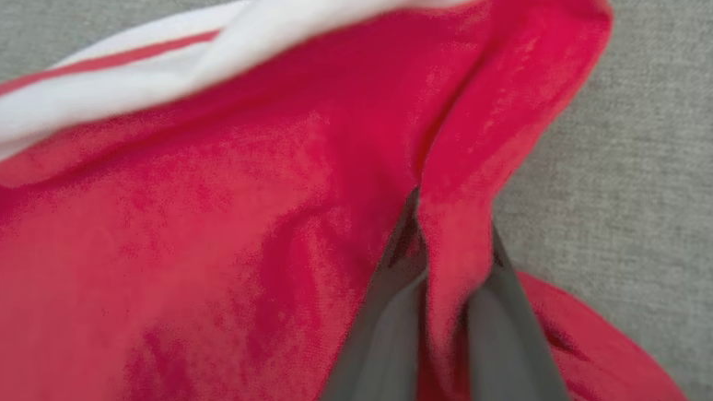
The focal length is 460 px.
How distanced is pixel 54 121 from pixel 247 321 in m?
0.073

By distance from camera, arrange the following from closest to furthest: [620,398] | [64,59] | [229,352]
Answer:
[620,398] < [229,352] < [64,59]

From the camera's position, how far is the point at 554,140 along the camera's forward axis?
0.097 m

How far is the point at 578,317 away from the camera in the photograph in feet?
0.290

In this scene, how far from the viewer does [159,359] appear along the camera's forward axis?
0.367ft

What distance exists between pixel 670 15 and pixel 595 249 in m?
0.059

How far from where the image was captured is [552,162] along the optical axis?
9.6cm

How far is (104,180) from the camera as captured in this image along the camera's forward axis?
12.8cm

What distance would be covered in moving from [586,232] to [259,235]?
0.074m

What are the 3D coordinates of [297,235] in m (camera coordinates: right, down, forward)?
(-0.013, 0.008, 0.111)

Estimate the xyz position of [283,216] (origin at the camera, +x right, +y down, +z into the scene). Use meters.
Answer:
(-0.017, 0.003, 0.112)

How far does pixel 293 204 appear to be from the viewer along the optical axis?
0.368ft

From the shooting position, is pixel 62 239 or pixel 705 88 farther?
pixel 62 239

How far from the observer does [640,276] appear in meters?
0.089

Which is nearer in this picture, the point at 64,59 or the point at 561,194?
the point at 561,194

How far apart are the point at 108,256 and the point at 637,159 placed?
129 millimetres

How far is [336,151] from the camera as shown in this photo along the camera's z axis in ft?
0.366

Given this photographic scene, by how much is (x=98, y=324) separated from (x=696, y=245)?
0.137 meters

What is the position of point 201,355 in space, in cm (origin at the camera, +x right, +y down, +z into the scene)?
(-3.4, 3.4, 11.0)

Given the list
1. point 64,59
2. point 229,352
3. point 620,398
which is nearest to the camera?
point 620,398

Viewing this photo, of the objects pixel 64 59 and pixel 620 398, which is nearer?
pixel 620 398

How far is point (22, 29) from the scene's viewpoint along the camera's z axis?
5.77 inches
